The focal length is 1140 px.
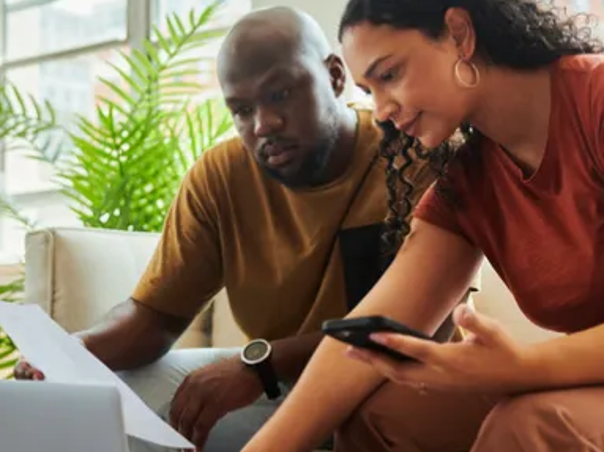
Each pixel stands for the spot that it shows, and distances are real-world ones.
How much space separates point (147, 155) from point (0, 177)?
5.87 ft

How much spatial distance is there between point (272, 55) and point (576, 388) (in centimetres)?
106

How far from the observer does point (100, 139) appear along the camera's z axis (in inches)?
112

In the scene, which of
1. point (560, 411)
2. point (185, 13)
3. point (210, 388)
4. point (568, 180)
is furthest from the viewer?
point (185, 13)

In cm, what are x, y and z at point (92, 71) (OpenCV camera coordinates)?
(-76, -56, 413)

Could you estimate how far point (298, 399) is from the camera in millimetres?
1294

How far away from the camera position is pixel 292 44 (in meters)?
1.93

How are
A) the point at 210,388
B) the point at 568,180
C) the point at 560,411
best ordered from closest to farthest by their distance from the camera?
the point at 560,411, the point at 568,180, the point at 210,388

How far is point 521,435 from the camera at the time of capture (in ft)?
3.03

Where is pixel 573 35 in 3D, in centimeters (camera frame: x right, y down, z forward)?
(31, -22, 130)

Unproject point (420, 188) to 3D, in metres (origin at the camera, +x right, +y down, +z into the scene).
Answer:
(0.18, -0.06, 1.68)

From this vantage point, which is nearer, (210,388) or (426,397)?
(426,397)

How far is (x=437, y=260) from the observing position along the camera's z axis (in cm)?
137

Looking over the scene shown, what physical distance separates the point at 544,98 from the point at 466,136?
13cm

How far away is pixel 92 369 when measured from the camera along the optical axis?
3.62 ft

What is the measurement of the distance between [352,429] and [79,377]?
376mm

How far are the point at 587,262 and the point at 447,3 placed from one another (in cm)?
32

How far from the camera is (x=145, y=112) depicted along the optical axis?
10.1 ft

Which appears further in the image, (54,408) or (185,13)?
(185,13)

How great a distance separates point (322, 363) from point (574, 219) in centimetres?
33

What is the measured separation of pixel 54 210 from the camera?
4159 millimetres

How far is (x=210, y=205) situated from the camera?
2014mm

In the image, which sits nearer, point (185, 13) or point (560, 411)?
point (560, 411)
